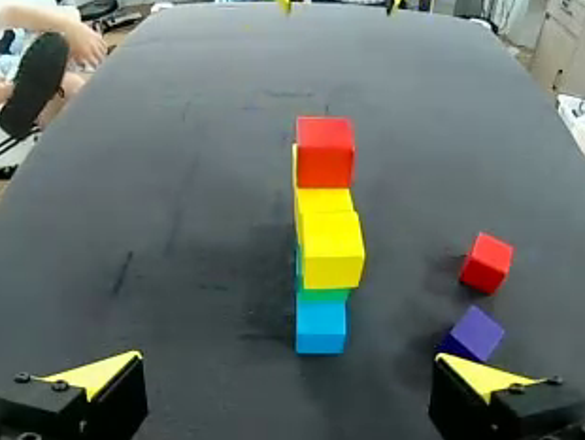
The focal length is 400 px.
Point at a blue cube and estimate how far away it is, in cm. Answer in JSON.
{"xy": [319, 318], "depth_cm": 23.4}
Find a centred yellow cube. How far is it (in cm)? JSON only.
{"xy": [333, 242], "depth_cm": 20.1}
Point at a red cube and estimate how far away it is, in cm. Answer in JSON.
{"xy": [325, 138], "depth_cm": 21.1}
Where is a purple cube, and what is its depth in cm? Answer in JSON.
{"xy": [476, 337], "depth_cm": 22.4}
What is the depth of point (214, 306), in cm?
27.4
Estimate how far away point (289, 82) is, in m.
0.484
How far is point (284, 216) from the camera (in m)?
0.333
